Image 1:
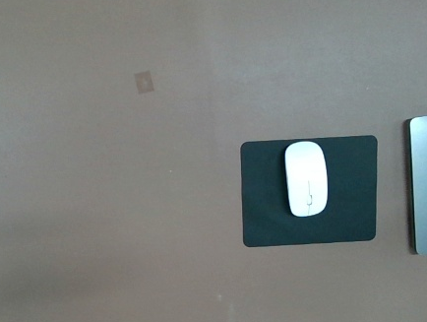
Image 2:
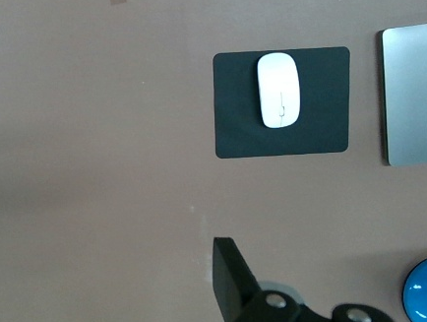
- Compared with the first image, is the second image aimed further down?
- Yes.
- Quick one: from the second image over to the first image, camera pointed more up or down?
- Up.
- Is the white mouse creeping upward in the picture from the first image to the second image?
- Yes.
